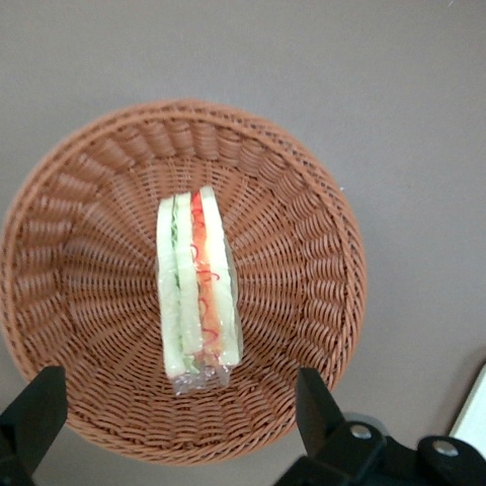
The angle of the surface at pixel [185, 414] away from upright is 35°.
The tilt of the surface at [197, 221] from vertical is 48°.
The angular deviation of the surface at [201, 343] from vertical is 54°.
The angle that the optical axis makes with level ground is 83°.
